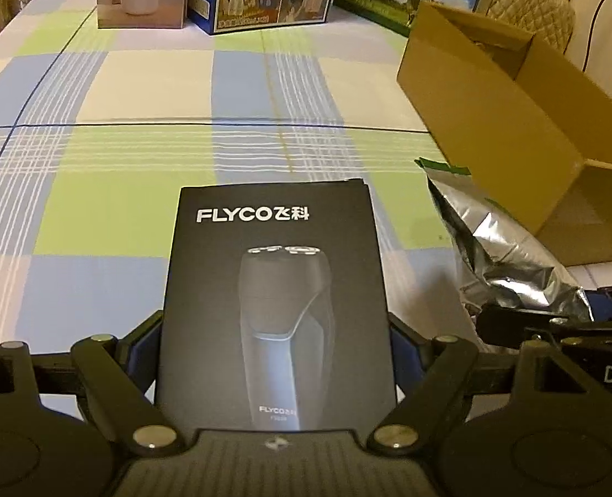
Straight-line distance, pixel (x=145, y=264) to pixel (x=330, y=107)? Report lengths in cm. around 28.9 centimeters
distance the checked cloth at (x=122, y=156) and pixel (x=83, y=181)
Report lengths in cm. around 4.5 centimeters
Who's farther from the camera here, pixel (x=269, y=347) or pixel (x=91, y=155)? pixel (x=91, y=155)
